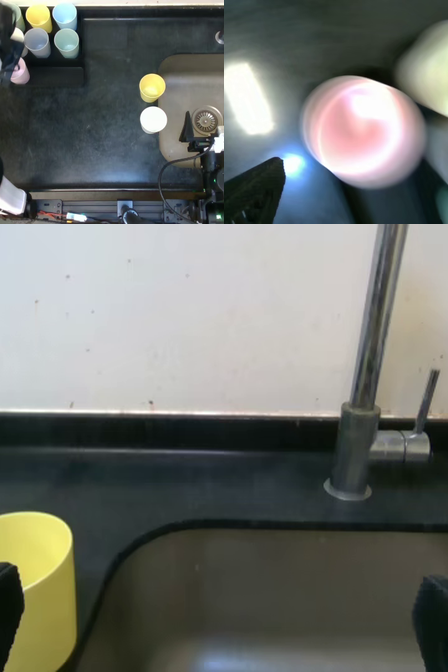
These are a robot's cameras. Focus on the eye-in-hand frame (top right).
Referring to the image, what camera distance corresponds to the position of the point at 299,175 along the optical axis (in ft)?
0.801

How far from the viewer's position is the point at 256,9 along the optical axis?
22.8cm

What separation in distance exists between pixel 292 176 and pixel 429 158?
174mm

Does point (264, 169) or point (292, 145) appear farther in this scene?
point (292, 145)

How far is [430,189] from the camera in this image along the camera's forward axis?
0.255 m

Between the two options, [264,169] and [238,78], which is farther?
[238,78]

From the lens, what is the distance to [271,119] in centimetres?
23.7

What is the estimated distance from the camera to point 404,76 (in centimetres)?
24.0

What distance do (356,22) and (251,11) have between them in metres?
0.116

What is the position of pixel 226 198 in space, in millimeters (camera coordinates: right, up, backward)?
(-37, -30, -73)

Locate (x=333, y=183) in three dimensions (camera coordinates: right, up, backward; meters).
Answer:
(-0.003, -0.088, -0.248)

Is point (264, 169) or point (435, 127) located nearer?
point (264, 169)

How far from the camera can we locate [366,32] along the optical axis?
0.237 meters

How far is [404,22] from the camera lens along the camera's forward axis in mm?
238

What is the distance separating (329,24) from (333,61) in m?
0.042

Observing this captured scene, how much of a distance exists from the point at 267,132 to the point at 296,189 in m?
0.076

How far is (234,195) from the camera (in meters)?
0.076

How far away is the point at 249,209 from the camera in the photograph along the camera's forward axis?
86mm

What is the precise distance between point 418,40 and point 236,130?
0.238 metres

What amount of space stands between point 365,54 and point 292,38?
3.35 inches

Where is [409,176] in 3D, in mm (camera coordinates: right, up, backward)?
(95, -84, -252)
